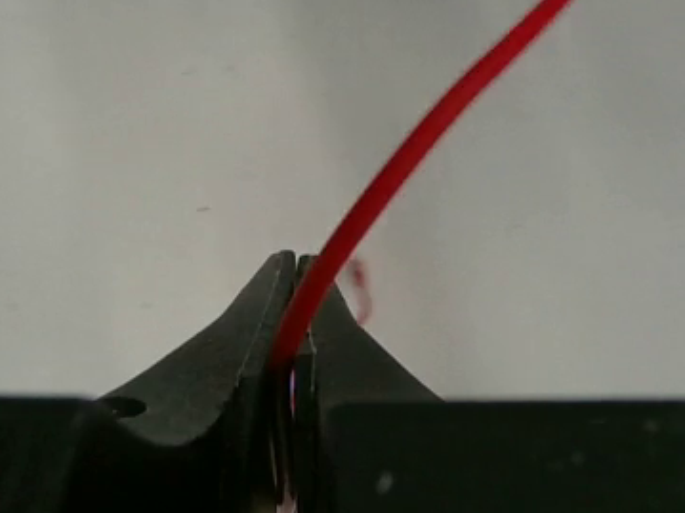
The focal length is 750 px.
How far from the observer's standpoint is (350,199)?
1.439 ft

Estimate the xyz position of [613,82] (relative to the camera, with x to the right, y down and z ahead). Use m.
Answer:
(0.187, -0.120, 0.511)

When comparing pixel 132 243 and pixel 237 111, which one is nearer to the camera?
pixel 132 243

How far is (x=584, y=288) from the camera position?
1.526 feet

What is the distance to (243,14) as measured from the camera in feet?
1.475

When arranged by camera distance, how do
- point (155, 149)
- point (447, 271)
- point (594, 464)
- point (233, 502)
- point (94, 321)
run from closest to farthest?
point (594, 464)
point (233, 502)
point (94, 321)
point (155, 149)
point (447, 271)

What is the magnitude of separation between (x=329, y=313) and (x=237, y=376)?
0.097ft

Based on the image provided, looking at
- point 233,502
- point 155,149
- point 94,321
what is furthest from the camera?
point 155,149

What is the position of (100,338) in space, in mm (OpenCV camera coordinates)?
(-124, 42, 384)

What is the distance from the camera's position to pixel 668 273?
0.484 meters

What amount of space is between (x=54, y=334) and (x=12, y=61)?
0.510 ft

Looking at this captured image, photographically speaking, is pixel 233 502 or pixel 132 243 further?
pixel 132 243

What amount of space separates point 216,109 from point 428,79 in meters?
0.138

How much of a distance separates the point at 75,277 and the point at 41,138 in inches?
3.17

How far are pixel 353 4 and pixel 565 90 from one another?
0.506 feet

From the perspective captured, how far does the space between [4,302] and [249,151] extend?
15.3 cm

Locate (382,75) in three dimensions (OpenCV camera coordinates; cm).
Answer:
(2.5, -11.5, 46.5)

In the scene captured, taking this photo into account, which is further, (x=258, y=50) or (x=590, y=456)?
(x=258, y=50)

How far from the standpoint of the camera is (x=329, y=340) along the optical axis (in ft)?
0.332

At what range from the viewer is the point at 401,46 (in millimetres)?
474

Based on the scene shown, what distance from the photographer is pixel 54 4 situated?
41.9 centimetres

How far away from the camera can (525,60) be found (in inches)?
19.56

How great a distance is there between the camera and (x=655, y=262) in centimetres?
48.3
